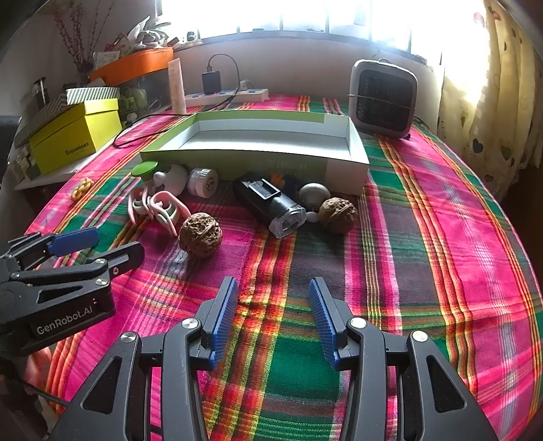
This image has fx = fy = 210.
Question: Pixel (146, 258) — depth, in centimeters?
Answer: 14.4 centimeters

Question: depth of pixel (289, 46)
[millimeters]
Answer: 491 millimeters

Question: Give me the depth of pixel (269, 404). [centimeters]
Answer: 7.7 centimeters

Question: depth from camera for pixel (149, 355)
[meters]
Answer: 0.058 meters

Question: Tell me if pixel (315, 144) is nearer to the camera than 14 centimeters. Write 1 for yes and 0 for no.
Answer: 0

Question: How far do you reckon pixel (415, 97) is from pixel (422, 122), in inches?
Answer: 12.7 inches

